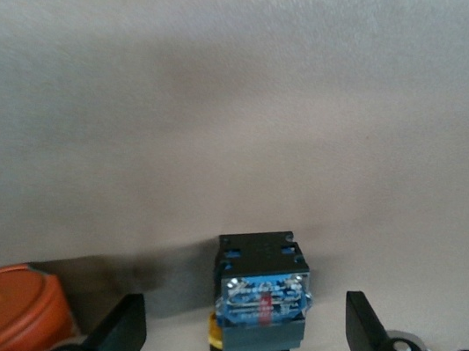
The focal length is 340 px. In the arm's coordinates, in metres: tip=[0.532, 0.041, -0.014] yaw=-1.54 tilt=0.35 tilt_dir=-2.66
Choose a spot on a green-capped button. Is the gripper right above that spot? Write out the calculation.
Green-capped button: pixel (262, 295)
Where the gripper would land: (248, 299)
Offset right in the image ≈ 0.004 m
Offset up in the image ≈ 0.029 m
Image right, in the arm's axes = (cos(yaw), sin(yaw)) = (cos(-1.54), sin(-1.54)) = (0.031, -1.000)
Image up, in the arm's axes = (-sin(yaw), cos(yaw)) = (1.000, 0.031)
Move = offset right × image right + offset up × image up = 0.004 × (0.031, -1.000) + 0.029 × (1.000, 0.031) = (0.029, -0.003) m
New position = tip + move = (0.532, 0.041) + (0.029, -0.003) = (0.561, 0.038) m
Length of the move = √(0.029² + (-0.003)²) = 0.029 m
Lined up (within 0.02 m)? 0.029 ≥ 0.02, so no
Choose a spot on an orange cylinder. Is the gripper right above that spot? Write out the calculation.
Orange cylinder: pixel (20, 311)
Where the gripper would land: (248, 299)
Offset right in the image ≈ -0.078 m
Offset up in the image ≈ 0.034 m, after correcting for the viewing angle (in raw pixels, the point is below the landing spot)
Image right, in the arm's axes = (cos(yaw), sin(yaw)) = (cos(-1.54), sin(-1.54)) = (0.031, -1.000)
Image up, in the arm's axes = (-sin(yaw), cos(yaw)) = (1.000, 0.031)
Move = offset right × image right + offset up × image up = -0.078 × (0.031, -1.000) + 0.034 × (1.000, 0.031) = (0.032, 0.079) m
New position = tip + move = (0.532, 0.041) + (0.032, 0.079) = (0.564, 0.120) m
Length of the move = √(0.032² + 0.079²) = 0.085 m
Lined up (within 0.02 m)? 0.085 ≥ 0.02, so no
